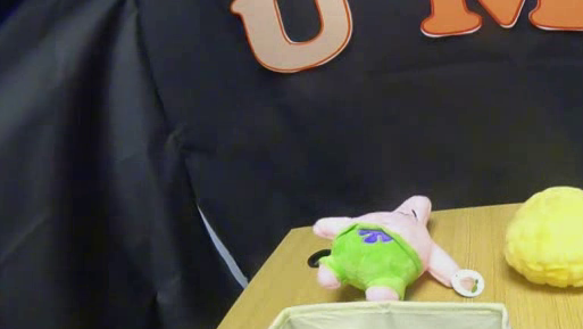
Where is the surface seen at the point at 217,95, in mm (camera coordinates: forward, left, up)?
(951, 203, 212)

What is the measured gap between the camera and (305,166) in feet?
2.978

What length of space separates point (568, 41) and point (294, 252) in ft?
2.419

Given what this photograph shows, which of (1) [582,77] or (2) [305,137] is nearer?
(1) [582,77]

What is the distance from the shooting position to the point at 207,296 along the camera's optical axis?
104.2 centimetres

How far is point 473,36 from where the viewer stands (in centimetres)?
62.9

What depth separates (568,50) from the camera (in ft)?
1.779

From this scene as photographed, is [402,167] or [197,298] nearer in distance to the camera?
[402,167]

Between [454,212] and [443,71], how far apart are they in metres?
0.325

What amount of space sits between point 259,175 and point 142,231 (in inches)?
13.99

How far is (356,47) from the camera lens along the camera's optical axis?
0.750 metres

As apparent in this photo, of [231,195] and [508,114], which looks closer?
[508,114]

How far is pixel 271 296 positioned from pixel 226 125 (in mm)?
524

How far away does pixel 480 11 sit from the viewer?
1.990 feet

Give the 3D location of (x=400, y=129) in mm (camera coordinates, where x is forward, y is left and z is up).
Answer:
(763, -220, 88)

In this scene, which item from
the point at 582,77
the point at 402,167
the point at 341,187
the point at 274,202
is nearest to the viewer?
the point at 582,77

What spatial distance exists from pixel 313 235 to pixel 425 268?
39.2 centimetres

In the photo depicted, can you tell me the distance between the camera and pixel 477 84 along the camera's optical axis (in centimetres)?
65.4

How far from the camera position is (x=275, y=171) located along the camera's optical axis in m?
0.954

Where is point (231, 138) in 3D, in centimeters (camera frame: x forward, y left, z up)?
(98.1, 16.1, 8.4)

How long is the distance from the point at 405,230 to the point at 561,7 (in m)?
0.566

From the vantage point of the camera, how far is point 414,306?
226mm

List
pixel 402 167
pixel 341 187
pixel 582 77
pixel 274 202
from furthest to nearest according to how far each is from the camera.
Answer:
pixel 274 202, pixel 341 187, pixel 402 167, pixel 582 77
